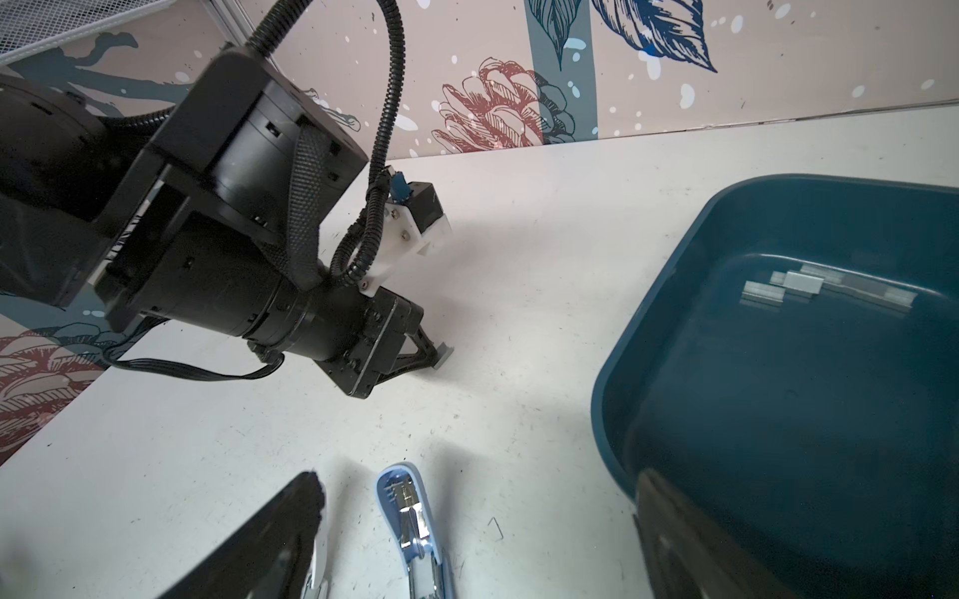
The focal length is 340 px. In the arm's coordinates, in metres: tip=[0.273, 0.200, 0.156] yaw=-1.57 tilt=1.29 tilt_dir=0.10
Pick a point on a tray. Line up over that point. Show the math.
Tray: pixel (649, 310)
Spot straight below the gripper: (555, 577)
Gap right in the picture ≈ 0.086 m
Gap up in the picture ≈ 0.107 m
Picture right, in the arm's axes = (cos(yaw), sin(yaw)) = (cos(-1.57), sin(-1.57)) = (0.001, -1.000)
Picture up, in the arm's axes = (-sin(yaw), cos(yaw)) = (1.000, 0.001)
Move = gap right × picture right + gap up × picture up = 0.086 × (0.001, -1.000) + 0.107 × (1.000, 0.001) = (0.107, -0.086) m
Goal = tip + move = (0.273, 0.200) + (0.107, -0.086) = (0.380, 0.114) m
Distance to move = √(0.107² + (-0.086)²) = 0.137 m
Already lined up (within 0.02 m)? 0.137 ≥ 0.02, so no
